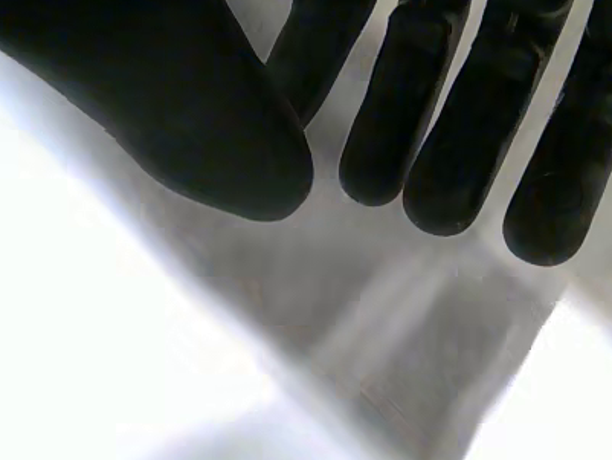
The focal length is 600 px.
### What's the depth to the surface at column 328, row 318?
399 millimeters from the camera.

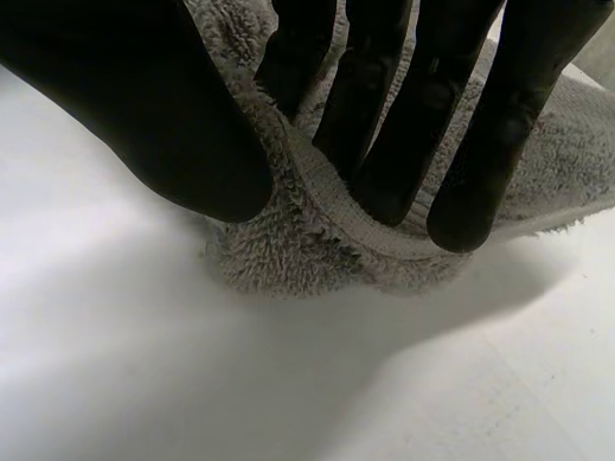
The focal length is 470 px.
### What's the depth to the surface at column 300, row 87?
146 millimeters from the camera.

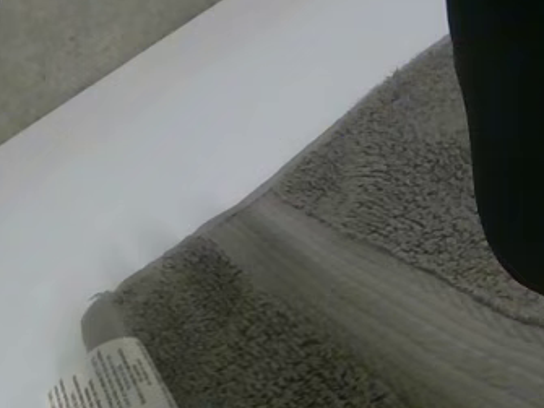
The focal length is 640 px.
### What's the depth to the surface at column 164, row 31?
655 millimeters from the camera.

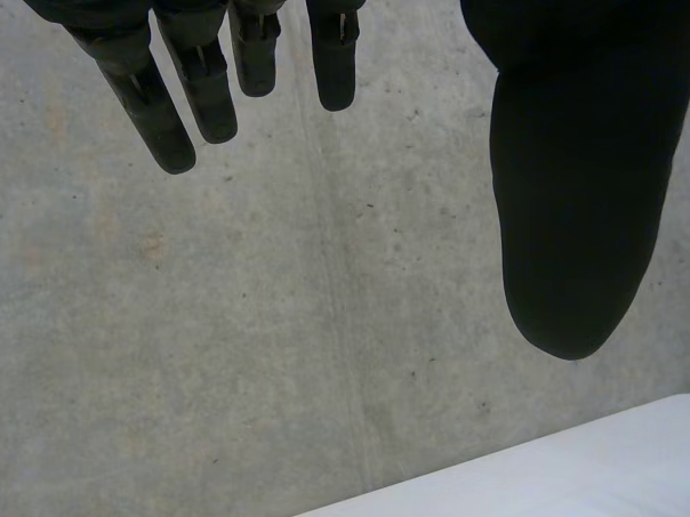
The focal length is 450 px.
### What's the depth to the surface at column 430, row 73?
762 millimeters from the camera.

